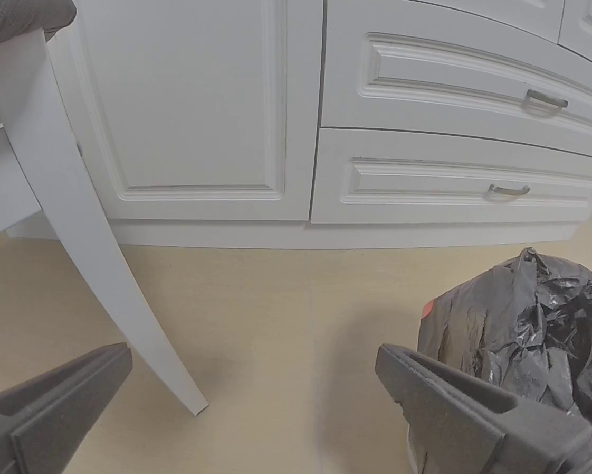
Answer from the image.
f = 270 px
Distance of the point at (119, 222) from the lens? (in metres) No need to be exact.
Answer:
around 0.49 m
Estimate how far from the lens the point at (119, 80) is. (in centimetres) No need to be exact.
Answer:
around 30 cm
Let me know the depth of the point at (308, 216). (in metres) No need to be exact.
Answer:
around 0.50 m
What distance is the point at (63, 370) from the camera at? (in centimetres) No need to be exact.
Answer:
around 6 cm
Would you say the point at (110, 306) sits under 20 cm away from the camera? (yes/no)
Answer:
yes
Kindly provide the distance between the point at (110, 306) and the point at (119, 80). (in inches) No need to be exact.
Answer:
around 13 in
